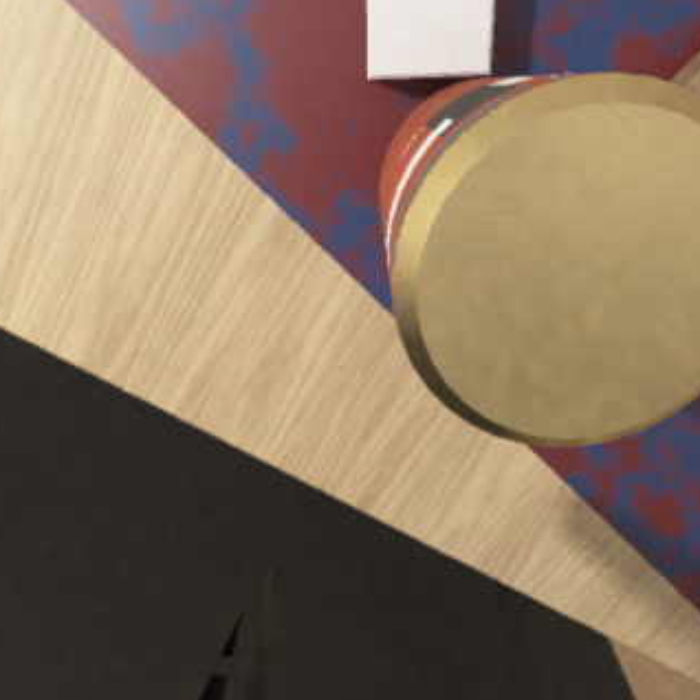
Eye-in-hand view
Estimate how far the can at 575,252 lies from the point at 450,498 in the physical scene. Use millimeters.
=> Just about 177 mm.
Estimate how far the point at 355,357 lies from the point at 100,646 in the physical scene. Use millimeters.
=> Just about 420 mm.
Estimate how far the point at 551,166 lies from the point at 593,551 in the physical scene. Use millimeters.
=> Just about 218 mm.
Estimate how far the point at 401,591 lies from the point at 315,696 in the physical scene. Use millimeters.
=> Just about 235 mm.
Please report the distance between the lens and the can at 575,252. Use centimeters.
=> 11.5 cm, roughly.
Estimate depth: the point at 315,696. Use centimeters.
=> It's roughly 60.6 cm from the lens.
